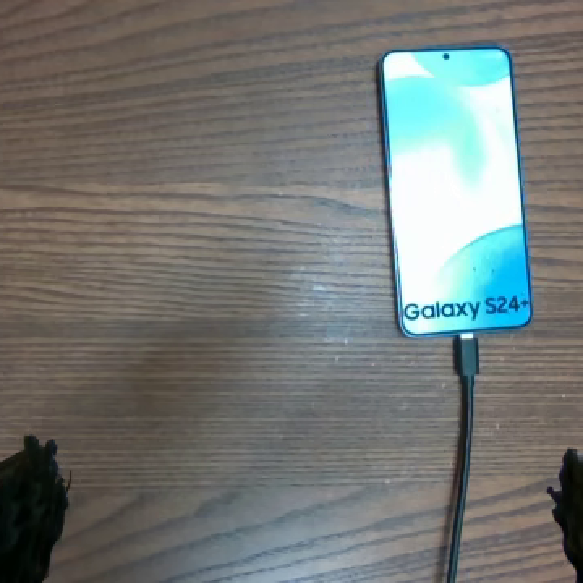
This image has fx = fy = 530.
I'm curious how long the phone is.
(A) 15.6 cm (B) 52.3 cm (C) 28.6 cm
A
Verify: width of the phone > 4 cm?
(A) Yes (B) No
A
